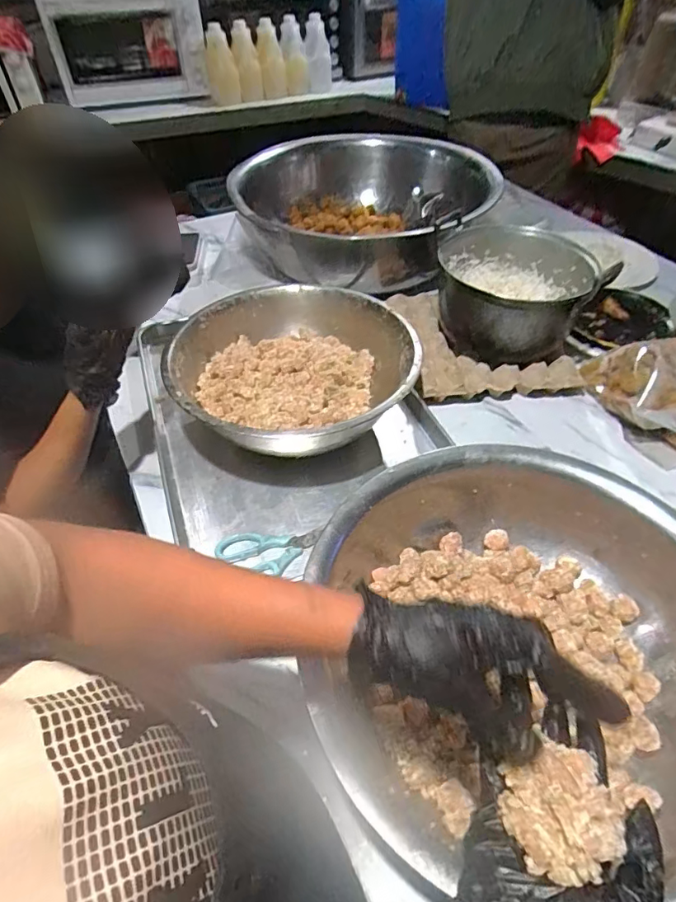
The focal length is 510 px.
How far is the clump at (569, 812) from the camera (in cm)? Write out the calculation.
Edge pixels: (561, 745), (561, 888)
Actual size ≈ 8.8 cm
Size in pixels = 888 - 745 = 143 px
Distance = focal length · actual size / size in pixels = 510 · 8.8 / 143 = 31.4 cm
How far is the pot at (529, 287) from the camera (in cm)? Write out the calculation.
Edge pixels: (438, 267), (622, 267)
Actual size ≈ 30.7 cm
Size in pixels = 622 - 438 = 184 px
Distance = focal length · actual size / size in pixels = 510 · 30.7 / 184 = 85.1 cm
